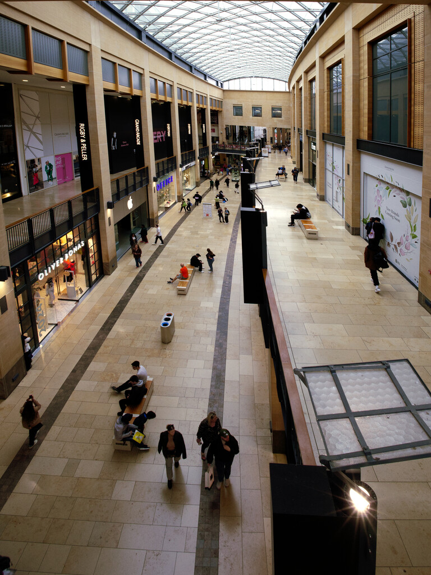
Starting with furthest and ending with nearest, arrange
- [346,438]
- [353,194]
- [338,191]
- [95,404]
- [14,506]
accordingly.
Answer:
1. [338,191]
2. [353,194]
3. [95,404]
4. [14,506]
5. [346,438]

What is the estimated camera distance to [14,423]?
10.8 metres

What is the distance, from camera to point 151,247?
85.6ft

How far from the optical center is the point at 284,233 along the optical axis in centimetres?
2186

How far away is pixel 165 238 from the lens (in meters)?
28.0

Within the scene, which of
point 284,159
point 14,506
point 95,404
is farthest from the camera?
point 284,159

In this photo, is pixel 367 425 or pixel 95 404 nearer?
pixel 367 425

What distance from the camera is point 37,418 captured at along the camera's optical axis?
9.80 m

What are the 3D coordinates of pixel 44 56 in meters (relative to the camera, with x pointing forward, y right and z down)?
(15.52, -5.96, -8.06)

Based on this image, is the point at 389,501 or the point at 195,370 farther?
the point at 195,370

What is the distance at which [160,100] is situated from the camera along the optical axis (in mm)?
34562

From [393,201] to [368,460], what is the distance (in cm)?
1447

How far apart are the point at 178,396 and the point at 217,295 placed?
7.46m

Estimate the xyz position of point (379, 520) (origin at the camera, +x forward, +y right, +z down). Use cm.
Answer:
(593, 218, 310)

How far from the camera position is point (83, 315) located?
17.0 metres

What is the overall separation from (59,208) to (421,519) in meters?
14.5

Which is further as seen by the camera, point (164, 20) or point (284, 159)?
point (284, 159)

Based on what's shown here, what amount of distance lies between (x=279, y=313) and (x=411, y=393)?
7.80 m

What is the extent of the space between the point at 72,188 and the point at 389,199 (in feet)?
50.0

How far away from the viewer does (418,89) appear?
1342cm

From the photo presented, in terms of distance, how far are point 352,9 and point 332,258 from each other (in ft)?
36.5

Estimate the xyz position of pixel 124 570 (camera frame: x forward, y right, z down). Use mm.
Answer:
(6844, -1403, 4346)

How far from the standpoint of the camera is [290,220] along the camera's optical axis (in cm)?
2422
